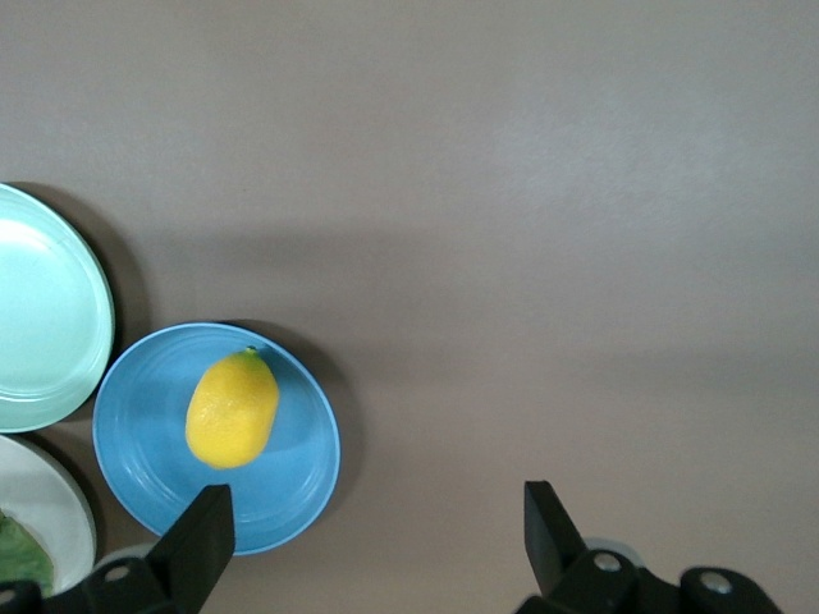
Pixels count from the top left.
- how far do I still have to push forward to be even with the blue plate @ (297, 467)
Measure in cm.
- 23.2 centimeters.
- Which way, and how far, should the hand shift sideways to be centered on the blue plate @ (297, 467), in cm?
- Left by 8.1 centimeters.
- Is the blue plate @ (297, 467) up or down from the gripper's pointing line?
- Down.
